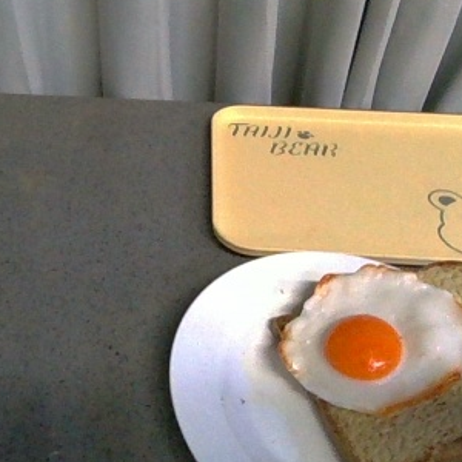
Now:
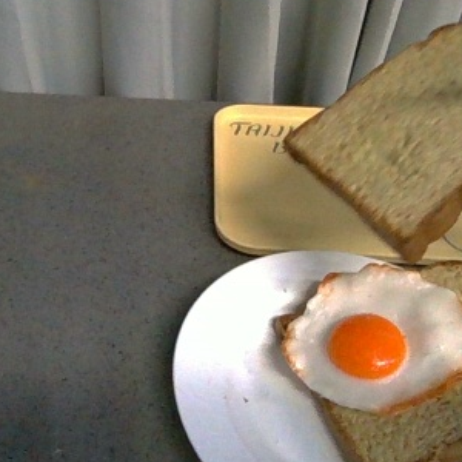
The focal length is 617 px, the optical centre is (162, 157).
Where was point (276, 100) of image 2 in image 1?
[274, 101]
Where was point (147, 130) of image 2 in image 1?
[145, 131]
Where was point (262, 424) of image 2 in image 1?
[259, 425]
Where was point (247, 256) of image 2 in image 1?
[244, 257]
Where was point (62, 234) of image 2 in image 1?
[60, 236]
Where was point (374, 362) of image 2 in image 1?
[371, 363]
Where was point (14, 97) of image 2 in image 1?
[12, 99]
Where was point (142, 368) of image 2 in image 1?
[139, 370]
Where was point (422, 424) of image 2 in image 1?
[419, 425]
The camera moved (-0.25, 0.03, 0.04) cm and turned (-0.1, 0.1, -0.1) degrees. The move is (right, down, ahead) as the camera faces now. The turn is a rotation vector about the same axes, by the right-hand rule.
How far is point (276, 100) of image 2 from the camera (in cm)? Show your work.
In image 1: (274, 101)
Lens distortion: small
With the camera's turn undone = (274, 101) rotated by (0.1, -0.1, 0.1) degrees = (273, 100)
Shift in x = 273 - 276 = -3 px, too small to triangulate
Depth ≈ 69.9 cm
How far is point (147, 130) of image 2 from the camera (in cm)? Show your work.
In image 1: (145, 131)
Lens distortion: small
With the camera's turn undone = (145, 131) rotated by (0.1, -0.1, 0.1) degrees = (144, 130)
Shift in x = 144 - 147 = -3 px, too small to triangulate
Depth ≈ 64.7 cm
